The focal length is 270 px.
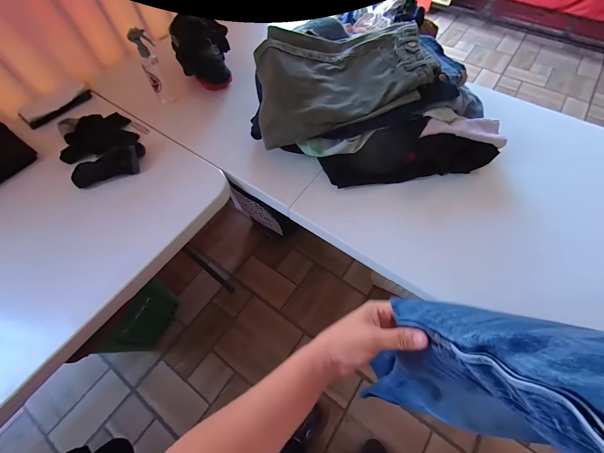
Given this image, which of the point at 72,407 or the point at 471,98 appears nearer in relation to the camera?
the point at 471,98

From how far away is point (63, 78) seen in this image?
906 millimetres

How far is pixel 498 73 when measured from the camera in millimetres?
2108

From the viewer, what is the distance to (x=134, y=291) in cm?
61.8

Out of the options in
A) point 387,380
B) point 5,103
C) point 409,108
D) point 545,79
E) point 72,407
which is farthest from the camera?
point 545,79

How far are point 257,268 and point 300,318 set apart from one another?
0.318 metres

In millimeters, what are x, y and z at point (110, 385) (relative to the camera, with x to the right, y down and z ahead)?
(-816, 681, 1162)

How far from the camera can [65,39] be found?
0.866 m

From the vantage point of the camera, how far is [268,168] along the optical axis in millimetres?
756

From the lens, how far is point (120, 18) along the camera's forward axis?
3.183 feet

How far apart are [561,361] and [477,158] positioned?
0.643m

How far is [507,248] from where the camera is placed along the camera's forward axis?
70.7 centimetres

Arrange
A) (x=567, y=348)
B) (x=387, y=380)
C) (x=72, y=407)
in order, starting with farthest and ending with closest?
1. (x=72, y=407)
2. (x=387, y=380)
3. (x=567, y=348)

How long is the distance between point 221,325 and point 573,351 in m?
1.246

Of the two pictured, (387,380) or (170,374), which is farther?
(170,374)

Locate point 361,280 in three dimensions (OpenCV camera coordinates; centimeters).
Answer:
(29.3, 26.6, 133.3)

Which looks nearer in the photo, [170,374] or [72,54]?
[72,54]

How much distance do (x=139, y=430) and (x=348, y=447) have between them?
2.580ft

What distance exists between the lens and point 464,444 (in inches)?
40.07

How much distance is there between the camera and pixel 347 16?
113.1 centimetres

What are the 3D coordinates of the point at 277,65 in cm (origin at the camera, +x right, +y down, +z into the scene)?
(-5.6, -37.5, 63.2)

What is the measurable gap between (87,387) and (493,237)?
1.568 m

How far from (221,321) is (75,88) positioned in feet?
3.412
